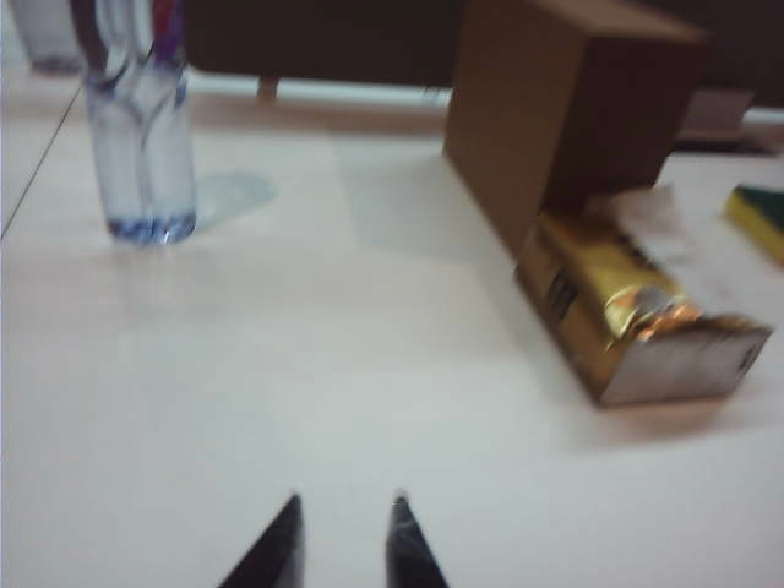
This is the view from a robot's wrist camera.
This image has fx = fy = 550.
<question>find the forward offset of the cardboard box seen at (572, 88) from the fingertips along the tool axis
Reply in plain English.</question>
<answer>The fingertips would draw even with the cardboard box seen at (572, 88) after a forward move of 0.314 metres.</answer>
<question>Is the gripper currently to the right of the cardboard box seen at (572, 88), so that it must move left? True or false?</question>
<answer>false</answer>
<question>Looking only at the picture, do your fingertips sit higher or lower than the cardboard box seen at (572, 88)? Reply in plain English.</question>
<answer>In the picture, the fingertips appear lower than the cardboard box seen at (572, 88).</answer>
